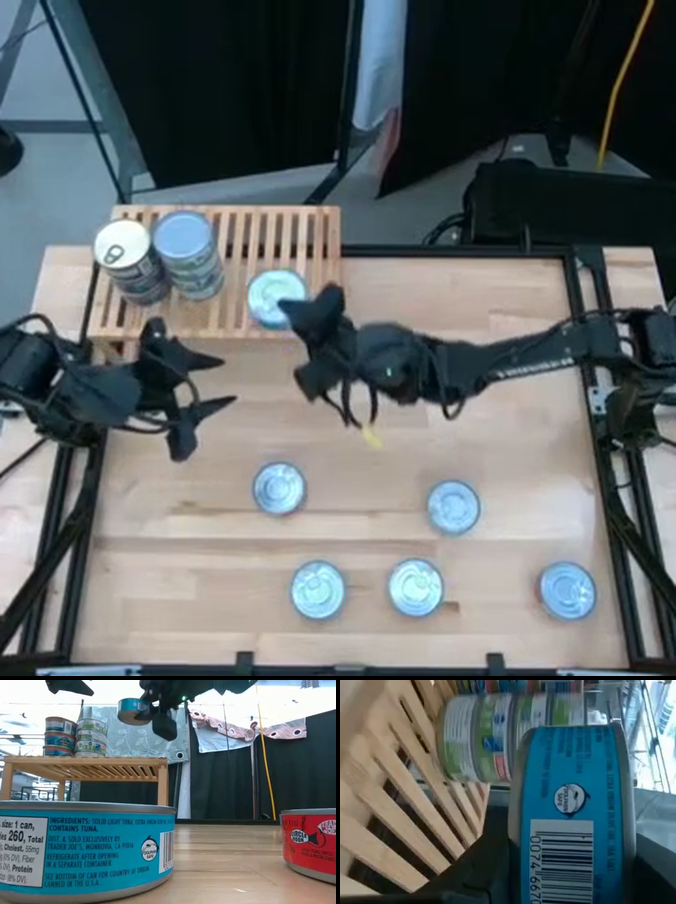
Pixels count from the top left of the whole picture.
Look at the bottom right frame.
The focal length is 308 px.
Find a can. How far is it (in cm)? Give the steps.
Pixel: (573, 833)
Endpoints: (509, 834), (635, 834)
Apparent size = 635 - 509 = 126 px
Physical size ≈ 3.4 cm
Distance from the camera = focal length × physical size / apparent size = 308 × 3.4 / 126 = 8.3 cm
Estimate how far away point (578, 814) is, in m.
0.083
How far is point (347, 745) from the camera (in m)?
0.161
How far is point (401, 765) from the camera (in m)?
0.206
